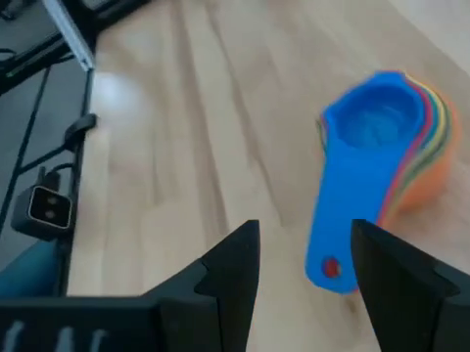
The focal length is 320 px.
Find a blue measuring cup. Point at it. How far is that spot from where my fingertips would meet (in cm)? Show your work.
Where the fingertips would meet: pixel (305, 231), depth: about 10.9 cm
Blue measuring cup: pixel (373, 121), depth: about 20.1 cm
Ahead = object depth - fingertip depth = 20.1 - 10.9 = 9.2 cm
Right of the fingertips: about 5.2 cm
Down from the fingertips: about -5.4 cm
Straight-line distance = sqrt(ahead^2 + right^2 + down^2) = sqrt(9.2^2 + 5.2^2 + (-5.4)^2) = 11.9 cm
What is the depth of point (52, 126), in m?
2.232
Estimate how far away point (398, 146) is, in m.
0.166
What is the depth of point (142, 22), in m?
0.544
